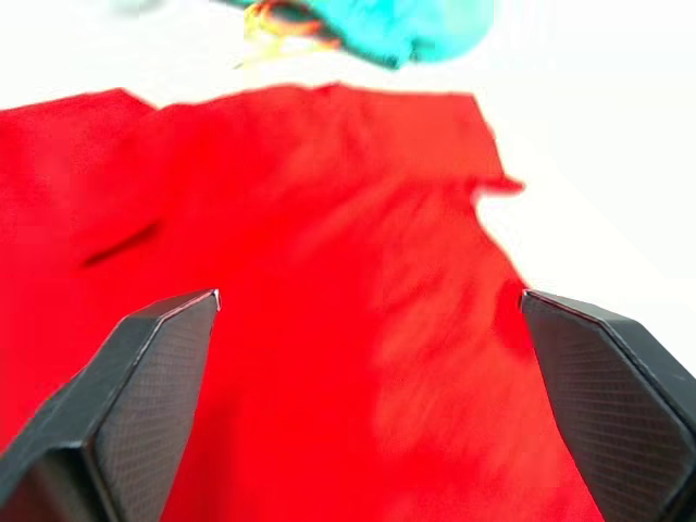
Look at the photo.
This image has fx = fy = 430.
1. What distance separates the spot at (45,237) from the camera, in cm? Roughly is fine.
Estimated at 23 centimetres.
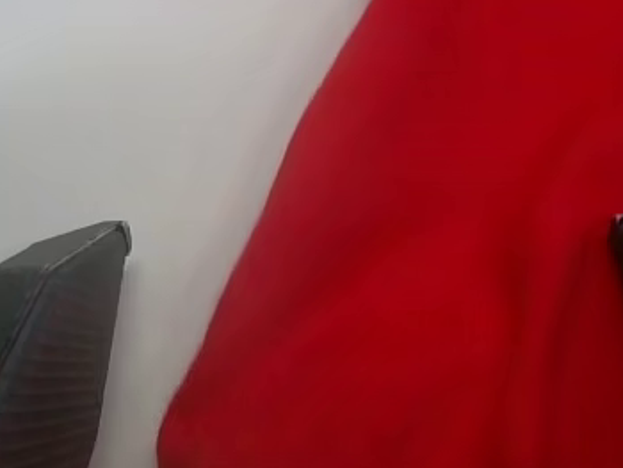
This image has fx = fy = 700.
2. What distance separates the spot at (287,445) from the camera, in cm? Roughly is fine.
Estimated at 8 centimetres.
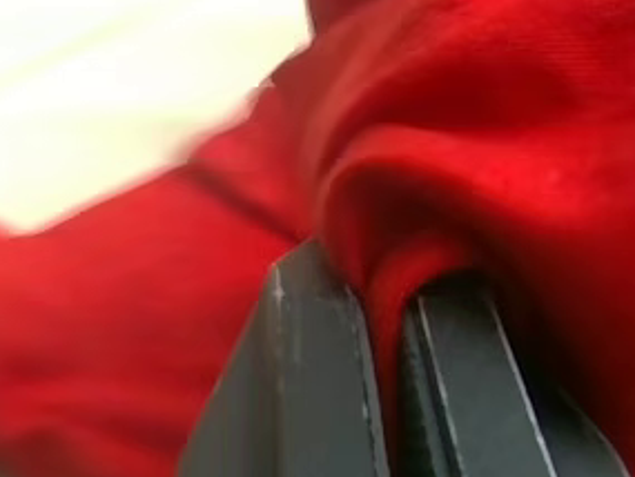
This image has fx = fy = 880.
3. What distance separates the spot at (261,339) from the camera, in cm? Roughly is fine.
Estimated at 7 centimetres.
